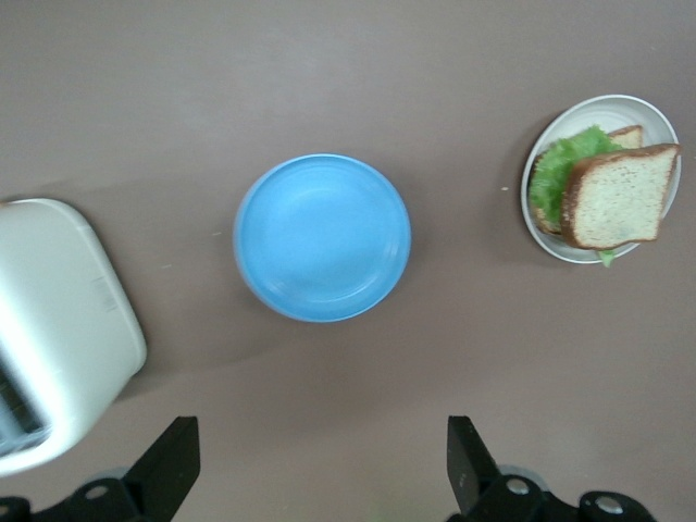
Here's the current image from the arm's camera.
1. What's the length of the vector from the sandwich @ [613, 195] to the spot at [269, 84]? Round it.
40 cm
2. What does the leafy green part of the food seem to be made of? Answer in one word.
Lettuce
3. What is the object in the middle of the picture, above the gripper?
It is a round blue plate.
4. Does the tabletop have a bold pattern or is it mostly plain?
Mostly plain
